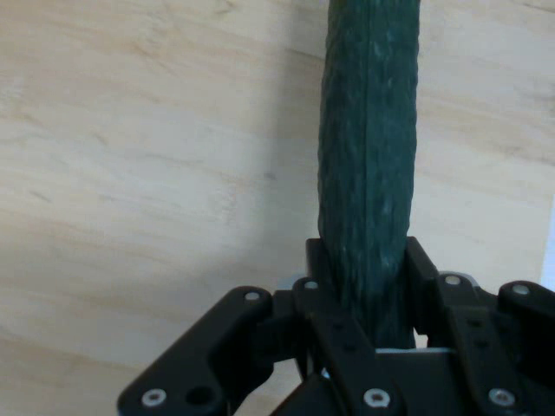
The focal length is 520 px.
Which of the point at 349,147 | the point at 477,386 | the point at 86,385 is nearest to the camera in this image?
the point at 477,386

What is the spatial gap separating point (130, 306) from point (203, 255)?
0.128ft

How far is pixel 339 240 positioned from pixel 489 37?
0.503 ft

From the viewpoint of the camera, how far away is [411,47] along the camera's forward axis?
183mm

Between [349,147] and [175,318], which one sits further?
[175,318]

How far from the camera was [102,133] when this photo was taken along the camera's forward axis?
24.6 centimetres

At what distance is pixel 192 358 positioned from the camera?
0.378 ft

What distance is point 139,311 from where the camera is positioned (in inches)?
9.28

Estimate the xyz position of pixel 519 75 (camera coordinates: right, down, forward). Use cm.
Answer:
(11.8, -6.5, 26.0)

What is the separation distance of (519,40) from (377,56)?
4.87 inches

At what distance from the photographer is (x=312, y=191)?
0.249 meters

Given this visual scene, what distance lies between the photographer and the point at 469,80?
0.257 m

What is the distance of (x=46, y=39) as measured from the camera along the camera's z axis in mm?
248

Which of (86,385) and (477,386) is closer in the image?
(477,386)

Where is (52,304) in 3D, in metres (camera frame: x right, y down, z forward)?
(-0.099, 0.043, 0.233)

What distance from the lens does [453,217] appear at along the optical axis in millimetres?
249

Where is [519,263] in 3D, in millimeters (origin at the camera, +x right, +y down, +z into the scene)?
(113, 26, 249)

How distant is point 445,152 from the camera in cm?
25.2

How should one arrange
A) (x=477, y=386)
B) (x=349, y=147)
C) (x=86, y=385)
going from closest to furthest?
(x=477, y=386) < (x=349, y=147) < (x=86, y=385)

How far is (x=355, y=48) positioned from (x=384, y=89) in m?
0.018

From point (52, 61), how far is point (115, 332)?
0.129 meters

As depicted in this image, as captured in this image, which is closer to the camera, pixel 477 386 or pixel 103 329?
pixel 477 386

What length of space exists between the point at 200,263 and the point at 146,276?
0.081 ft
